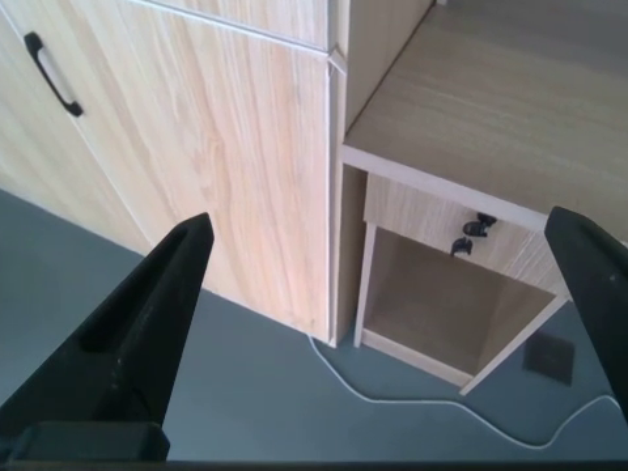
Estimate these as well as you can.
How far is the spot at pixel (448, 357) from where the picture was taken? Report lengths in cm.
The depth is 89.0 cm.
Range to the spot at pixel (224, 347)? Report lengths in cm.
Its depth is about 106.8 cm.
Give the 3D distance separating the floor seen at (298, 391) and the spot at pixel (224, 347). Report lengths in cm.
roughly 21.7 cm
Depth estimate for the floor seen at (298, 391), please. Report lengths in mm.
About 998 mm from the camera.
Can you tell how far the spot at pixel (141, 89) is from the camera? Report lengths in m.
0.536 m.
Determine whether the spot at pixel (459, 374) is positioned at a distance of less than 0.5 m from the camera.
No
